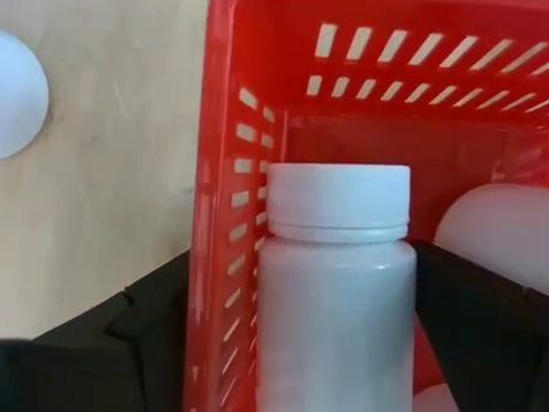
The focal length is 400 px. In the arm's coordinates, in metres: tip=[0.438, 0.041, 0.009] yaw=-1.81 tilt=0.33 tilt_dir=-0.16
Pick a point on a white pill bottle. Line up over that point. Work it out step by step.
White pill bottle: at (336, 293)
Going straight down, the gripper lands at: (323, 259)
Offset right in the picture ≈ 0.002 m
Offset up in the picture ≈ -0.003 m
Picture right, in the arm's axes = (cos(yaw), sin(yaw)) = (cos(-1.81), sin(-1.81)) = (-0.237, -0.972)
Picture up, in the arm's axes = (-sin(yaw), cos(yaw)) = (0.972, -0.237)
Move = offset right · picture right + offset up · picture up = 0.002 · (-0.237, -0.972) + (-0.003) · (0.972, -0.237) = (-0.003, -0.001) m
Target = tip + move = (0.438, 0.041) + (-0.003, -0.001) = (0.435, 0.040) m
Distance to move = √((-0.003)² + (-0.001)²) = 0.003 m
Lined up already (within 0.02 m)? 0.003 < 0.02, so yes
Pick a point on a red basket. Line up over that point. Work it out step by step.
Red basket: at (228, 160)
Going straight down, the gripper lands at: (323, 259)
Offset right in the picture ≈ -0.020 m
Offset up in the picture ≈ 0.025 m
Picture right, in the arm's axes = (cos(yaw), sin(yaw)) = (cos(-1.81), sin(-1.81)) = (-0.237, -0.972)
Picture up, in the arm's axes = (-sin(yaw), cos(yaw)) = (0.972, -0.237)
Move = offset right · picture right + offset up · picture up = -0.020 · (-0.237, -0.972) + 0.025 · (0.972, -0.237) = (0.029, 0.014) m
Target = tip + move = (0.438, 0.041) + (0.029, 0.014) = (0.467, 0.055) m
Distance to move = √(0.029² + 0.014²) = 0.032 m
Lined up already (within 0.02 m)? 0.032 ≥ 0.02, so no
